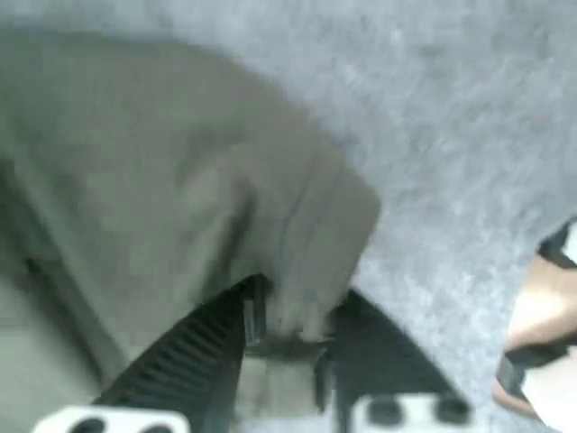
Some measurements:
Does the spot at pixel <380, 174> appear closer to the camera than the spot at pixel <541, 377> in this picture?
Yes
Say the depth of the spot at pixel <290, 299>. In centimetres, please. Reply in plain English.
The depth is 11.9 centimeters.
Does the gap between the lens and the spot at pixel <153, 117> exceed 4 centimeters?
Yes
